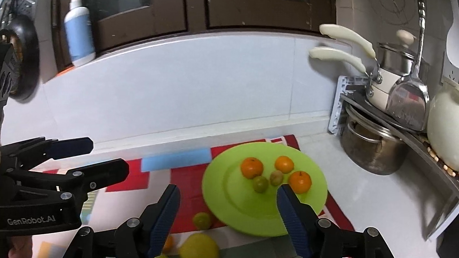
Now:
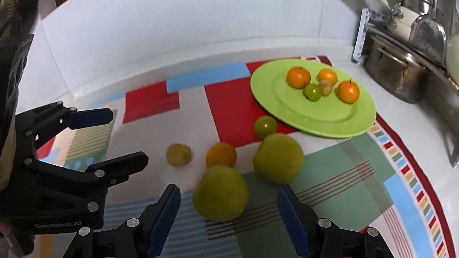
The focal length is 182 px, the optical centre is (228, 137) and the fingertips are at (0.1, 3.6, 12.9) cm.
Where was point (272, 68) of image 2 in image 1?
[232, 155]
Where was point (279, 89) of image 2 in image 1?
[231, 179]
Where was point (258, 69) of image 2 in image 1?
[217, 157]
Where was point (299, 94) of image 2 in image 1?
[247, 185]
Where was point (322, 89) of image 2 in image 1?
[272, 180]
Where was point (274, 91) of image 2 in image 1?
[224, 181]
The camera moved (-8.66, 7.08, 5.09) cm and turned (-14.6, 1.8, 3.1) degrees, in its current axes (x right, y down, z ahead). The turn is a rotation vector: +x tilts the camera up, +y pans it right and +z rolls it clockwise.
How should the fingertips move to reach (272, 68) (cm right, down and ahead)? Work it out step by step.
Same point in image 1: (232, 155)
Lens distortion: too large to triangulate
Estimated depth ≈ 31.5 cm
Right of the camera ≈ 8.3 cm
Down from the camera ≈ -13.0 cm
From the fingertips = (right, down, depth) - fingertips = (8.3, -13.0, 31.5) - (0.1, 3.6, 12.9) = (8.2, -16.6, 18.6) cm
Between the fingers? no
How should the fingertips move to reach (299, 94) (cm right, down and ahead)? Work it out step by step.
Same point in image 1: (247, 185)
Lens distortion: too large to triangulate
Estimated depth ≈ 27.6 cm
Right of the camera ≈ 11.6 cm
Down from the camera ≈ -7.1 cm
From the fingertips = (right, down, depth) - fingertips = (11.6, -7.1, 27.6) - (0.1, 3.6, 12.9) = (11.5, -10.7, 14.7) cm
Between the fingers? no
